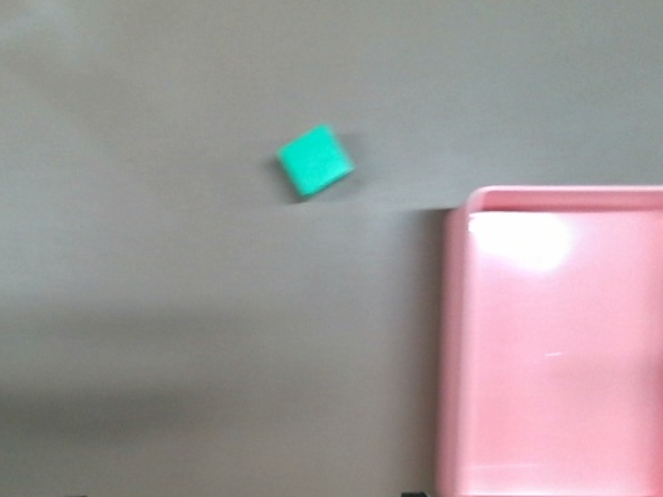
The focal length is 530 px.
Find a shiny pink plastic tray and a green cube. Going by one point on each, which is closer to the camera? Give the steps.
Shiny pink plastic tray: at (575, 436), depth ≈ 54.7 cm
Green cube: at (315, 161), depth ≈ 47.6 cm
Comparison: 47.6 < 54.7
Closer: green cube
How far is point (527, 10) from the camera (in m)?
0.504
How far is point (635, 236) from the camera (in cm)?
52.1
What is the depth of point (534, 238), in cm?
52.4
